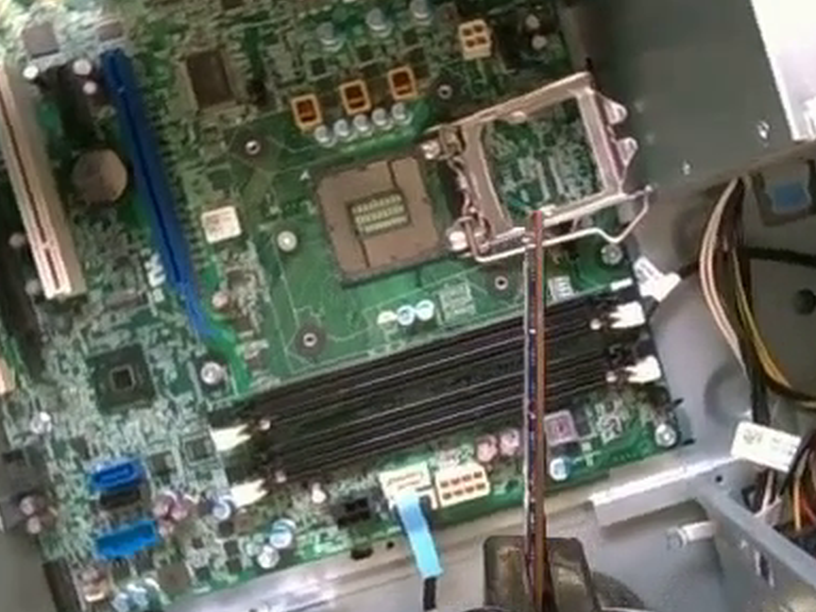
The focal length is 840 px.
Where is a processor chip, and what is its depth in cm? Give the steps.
Position in the image: (377, 205)
Opposite edges: (365, 165), (394, 269)
Size in the image = sqrt((394 - 365)**2 + (269 - 165)**2) = 108 px
Actual size ~ 4.1 cm
Depth = focal length * actual size / size in the image = 840 * 4.1 / 108 = 31.9 cm
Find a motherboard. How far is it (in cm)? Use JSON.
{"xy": [241, 290], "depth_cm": 31.7}
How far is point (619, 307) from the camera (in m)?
0.305
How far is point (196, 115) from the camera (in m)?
0.315
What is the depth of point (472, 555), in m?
0.334
